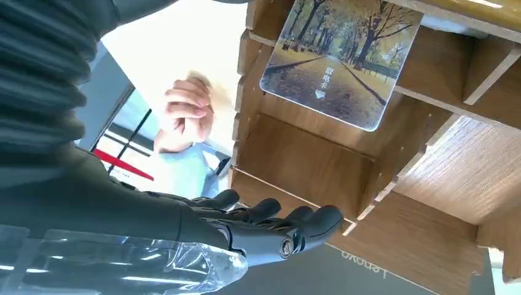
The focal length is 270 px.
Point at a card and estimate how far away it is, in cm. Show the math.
Pixel: (339, 55)
Endpoints: (283, 28), (398, 74)
Size in pixels = sqrt((398 - 283)^2 + (74 - 28)^2) = 124 px
Actual size ≈ 6.2 cm
Distance = focal length * actual size / size in pixels = 270 * 6.2 / 124 = 13.5 cm
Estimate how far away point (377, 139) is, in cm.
20.0
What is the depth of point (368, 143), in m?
0.207
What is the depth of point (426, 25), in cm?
14.0
